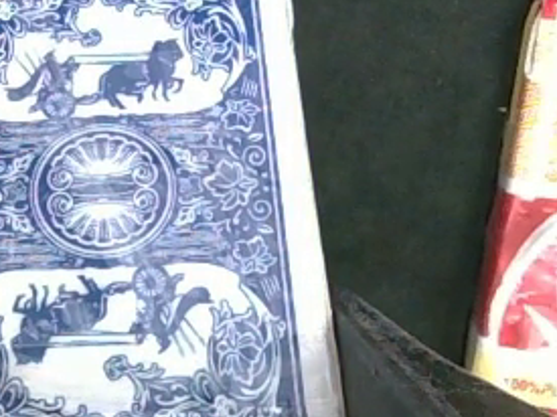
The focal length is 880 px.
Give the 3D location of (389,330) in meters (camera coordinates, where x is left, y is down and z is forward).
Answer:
(-0.014, 0.016, 0.120)

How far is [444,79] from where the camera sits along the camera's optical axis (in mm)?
158

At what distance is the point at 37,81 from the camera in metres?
0.138

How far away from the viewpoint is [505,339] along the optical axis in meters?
0.154

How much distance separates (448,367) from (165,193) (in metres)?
0.049

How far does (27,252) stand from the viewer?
0.125 meters

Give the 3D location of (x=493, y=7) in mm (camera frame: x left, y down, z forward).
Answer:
(-35, -34, 155)

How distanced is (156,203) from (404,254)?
54mm

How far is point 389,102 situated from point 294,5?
0.024m

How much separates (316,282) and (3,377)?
4.7cm

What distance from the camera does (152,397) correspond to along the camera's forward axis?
4.65 inches

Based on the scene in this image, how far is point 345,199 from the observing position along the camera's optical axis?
16.5cm

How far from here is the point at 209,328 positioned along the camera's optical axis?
0.407 ft

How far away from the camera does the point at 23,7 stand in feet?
0.474

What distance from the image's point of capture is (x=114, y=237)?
0.128 metres

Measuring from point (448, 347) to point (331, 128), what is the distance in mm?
46

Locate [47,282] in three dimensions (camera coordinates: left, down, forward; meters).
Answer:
(0.034, 0.011, 0.124)

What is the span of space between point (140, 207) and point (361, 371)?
0.131 feet
